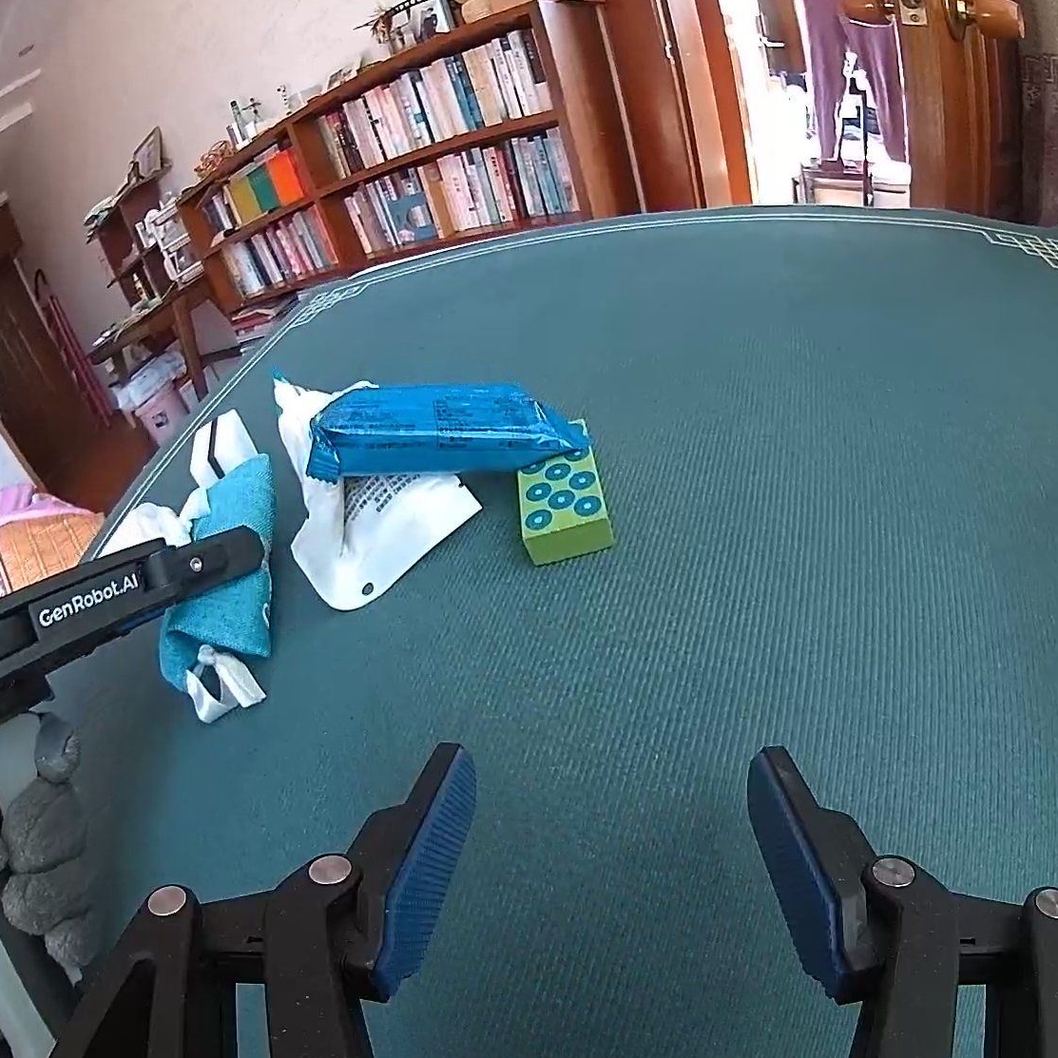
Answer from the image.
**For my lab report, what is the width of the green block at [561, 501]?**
~2.9 centimeters

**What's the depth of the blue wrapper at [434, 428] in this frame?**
~19.3 centimeters

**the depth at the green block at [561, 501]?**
~19.7 centimeters

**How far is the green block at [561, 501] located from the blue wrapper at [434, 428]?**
~5.3 centimeters

